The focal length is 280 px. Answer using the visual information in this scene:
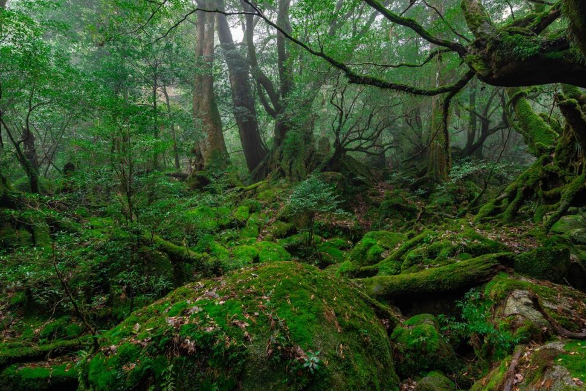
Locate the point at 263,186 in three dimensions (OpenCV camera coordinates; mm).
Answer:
(-1473, -466, 14334)

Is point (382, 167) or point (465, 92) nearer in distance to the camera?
point (465, 92)

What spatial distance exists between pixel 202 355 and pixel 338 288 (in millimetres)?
2080

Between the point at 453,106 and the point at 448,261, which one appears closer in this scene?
the point at 448,261

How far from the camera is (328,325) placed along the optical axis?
329 centimetres

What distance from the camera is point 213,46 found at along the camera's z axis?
1794cm

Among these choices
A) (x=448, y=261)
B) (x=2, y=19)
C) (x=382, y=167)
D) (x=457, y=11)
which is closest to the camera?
(x=448, y=261)

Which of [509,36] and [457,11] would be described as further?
[457,11]

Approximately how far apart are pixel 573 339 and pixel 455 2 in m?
18.1

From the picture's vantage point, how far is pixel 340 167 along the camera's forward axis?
16.1m

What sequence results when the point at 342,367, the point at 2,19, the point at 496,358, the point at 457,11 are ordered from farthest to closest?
1. the point at 457,11
2. the point at 2,19
3. the point at 496,358
4. the point at 342,367

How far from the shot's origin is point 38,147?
17.3 m

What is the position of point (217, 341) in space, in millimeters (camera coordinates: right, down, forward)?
(-780, 1503, 2910)

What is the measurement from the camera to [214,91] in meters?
17.7

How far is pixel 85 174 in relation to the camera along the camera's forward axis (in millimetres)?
7324

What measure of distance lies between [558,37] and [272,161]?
1423 cm

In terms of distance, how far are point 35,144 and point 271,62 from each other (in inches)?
566

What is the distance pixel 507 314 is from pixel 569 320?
0.75m

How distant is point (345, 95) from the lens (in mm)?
18823

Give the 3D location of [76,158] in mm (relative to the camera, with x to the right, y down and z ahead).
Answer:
(-7910, -1330, 10437)

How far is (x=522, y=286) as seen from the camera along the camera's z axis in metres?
4.25

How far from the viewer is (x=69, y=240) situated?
18.3 ft

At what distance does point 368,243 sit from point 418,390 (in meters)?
4.60
